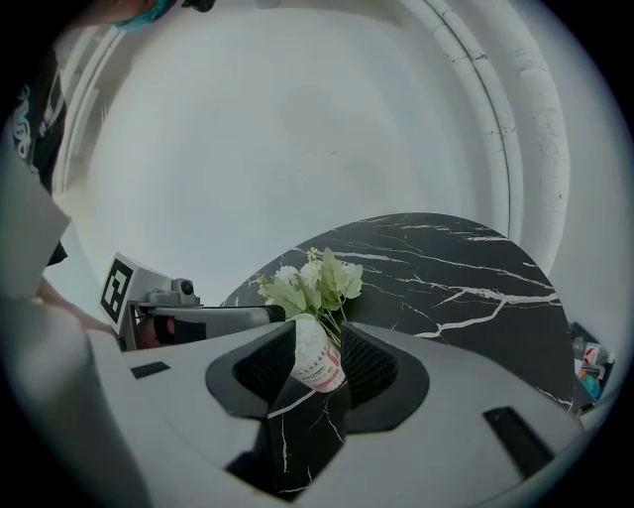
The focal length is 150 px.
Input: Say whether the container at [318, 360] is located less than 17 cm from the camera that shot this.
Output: Yes
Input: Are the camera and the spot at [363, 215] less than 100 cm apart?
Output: Yes
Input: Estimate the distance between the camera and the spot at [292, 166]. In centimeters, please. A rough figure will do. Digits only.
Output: 55
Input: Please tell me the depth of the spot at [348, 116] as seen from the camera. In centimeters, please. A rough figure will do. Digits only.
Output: 45
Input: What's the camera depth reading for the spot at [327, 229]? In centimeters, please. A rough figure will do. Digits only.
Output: 64
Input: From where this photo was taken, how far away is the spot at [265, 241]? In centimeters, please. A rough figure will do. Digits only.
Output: 69
